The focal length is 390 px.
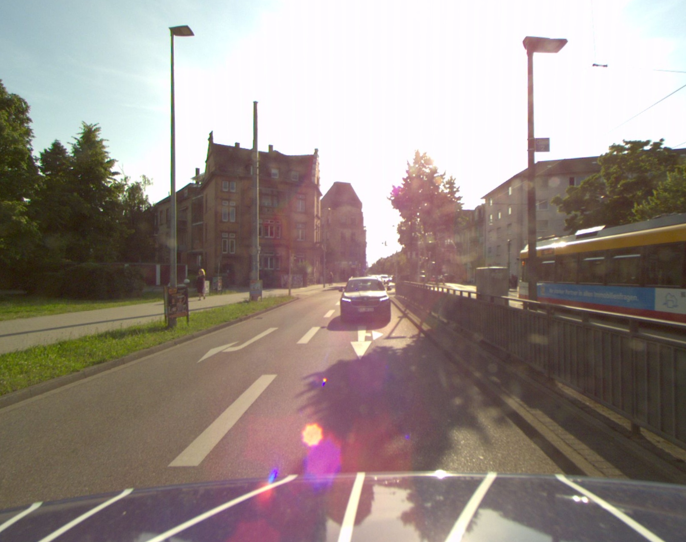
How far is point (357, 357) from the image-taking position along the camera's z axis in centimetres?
807

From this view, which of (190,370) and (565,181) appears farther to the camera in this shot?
(565,181)

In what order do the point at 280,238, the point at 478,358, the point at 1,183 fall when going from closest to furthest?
the point at 478,358
the point at 1,183
the point at 280,238

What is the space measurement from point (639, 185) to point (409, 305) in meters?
21.9

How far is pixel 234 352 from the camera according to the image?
9.02m

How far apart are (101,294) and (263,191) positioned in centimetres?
2794

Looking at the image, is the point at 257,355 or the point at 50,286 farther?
the point at 50,286

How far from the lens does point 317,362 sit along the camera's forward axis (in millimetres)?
7732

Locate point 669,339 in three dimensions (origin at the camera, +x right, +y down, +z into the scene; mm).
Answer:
(8809, 1825, 9949)

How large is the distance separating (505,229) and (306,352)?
2251 inches

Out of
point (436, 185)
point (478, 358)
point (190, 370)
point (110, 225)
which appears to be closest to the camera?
point (478, 358)

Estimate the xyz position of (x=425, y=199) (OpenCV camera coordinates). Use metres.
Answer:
(3.23, -2.79, 14.97)

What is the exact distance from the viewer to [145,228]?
54.8m

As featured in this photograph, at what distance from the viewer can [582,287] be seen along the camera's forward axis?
14.3 m

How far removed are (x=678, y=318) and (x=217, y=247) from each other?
4215 cm

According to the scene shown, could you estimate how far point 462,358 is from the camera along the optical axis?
698 centimetres

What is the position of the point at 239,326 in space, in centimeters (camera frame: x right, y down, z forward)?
(-362, 197, 1393)

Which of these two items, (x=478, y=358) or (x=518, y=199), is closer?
(x=478, y=358)

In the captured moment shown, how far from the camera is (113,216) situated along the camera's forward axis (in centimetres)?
2959

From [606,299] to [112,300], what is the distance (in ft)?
76.7

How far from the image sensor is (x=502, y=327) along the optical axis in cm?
597

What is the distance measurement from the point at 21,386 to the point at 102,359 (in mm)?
1688

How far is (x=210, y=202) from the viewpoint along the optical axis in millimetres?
48127
